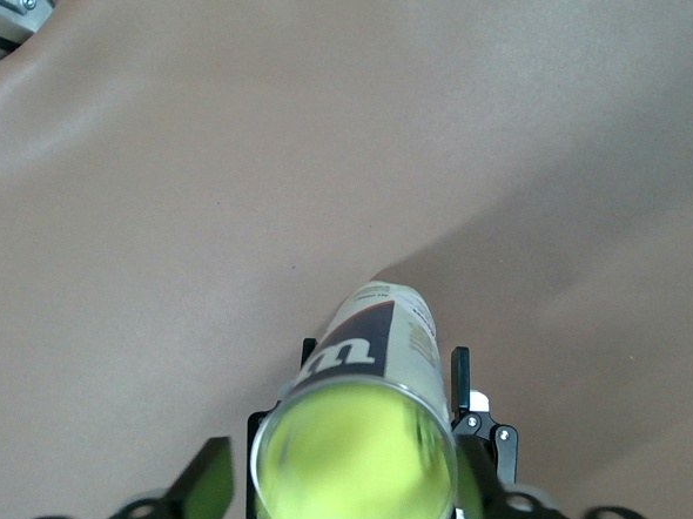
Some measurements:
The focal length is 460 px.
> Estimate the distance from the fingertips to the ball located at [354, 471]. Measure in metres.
0.014 m
